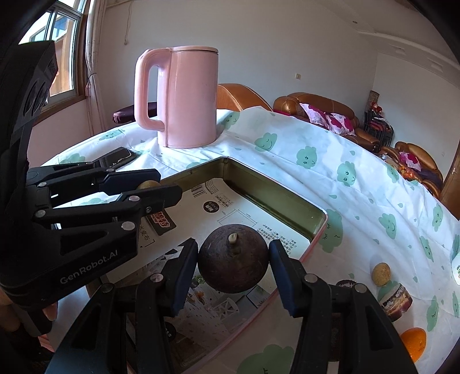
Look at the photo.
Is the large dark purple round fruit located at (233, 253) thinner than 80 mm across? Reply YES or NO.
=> YES
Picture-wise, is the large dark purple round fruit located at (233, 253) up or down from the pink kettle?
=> down
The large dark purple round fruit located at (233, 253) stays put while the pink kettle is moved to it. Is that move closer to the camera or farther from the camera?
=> closer
